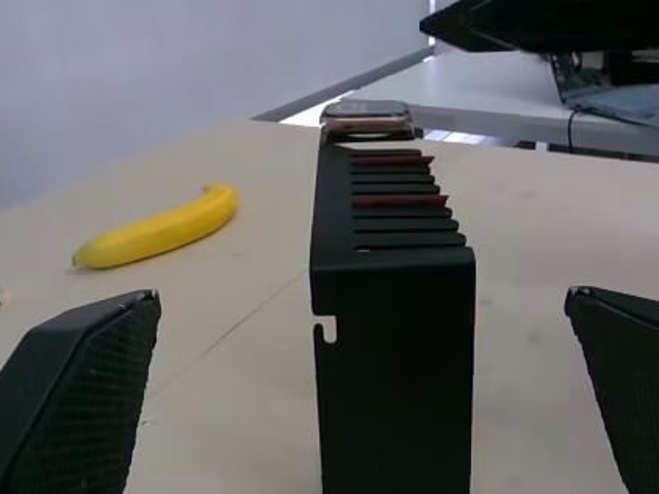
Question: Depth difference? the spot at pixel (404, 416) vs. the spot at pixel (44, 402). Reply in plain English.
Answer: The spot at pixel (404, 416) is 4.9 inches farther back.

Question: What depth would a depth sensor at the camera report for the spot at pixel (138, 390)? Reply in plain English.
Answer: Roughly 3.6 inches from the viewpoint.

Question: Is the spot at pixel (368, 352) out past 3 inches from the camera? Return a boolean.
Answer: True

